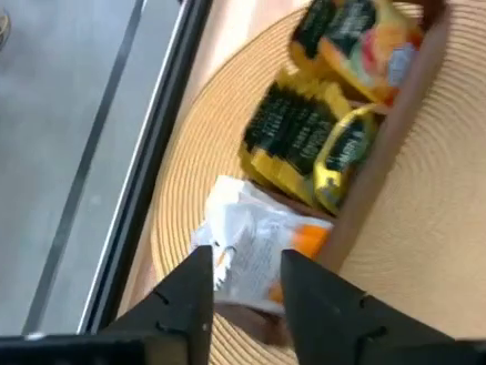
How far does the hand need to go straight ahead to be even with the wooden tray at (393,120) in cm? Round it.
13
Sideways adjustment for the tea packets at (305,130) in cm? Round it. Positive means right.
4
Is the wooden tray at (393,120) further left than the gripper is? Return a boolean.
False
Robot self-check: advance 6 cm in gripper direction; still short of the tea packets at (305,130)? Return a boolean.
True
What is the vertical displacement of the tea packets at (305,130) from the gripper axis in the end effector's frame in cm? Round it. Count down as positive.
-2
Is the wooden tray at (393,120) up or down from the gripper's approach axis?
up
